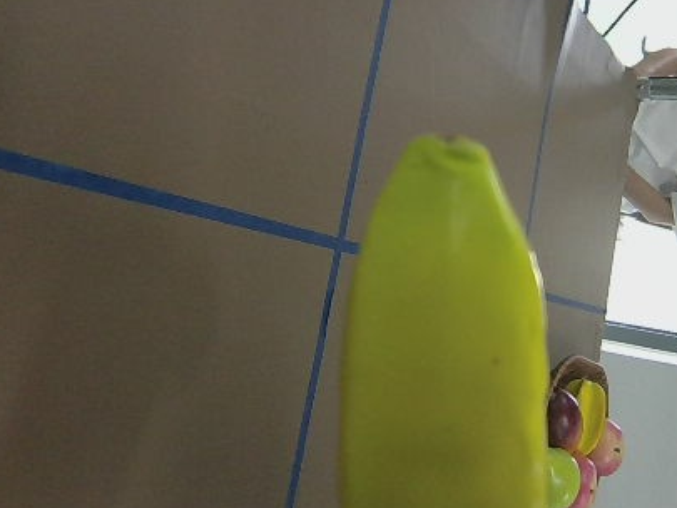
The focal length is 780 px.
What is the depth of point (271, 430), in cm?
58.1
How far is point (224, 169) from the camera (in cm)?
51.9
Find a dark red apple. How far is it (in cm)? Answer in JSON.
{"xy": [565, 415], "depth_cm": 98.0}
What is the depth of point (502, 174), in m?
0.896
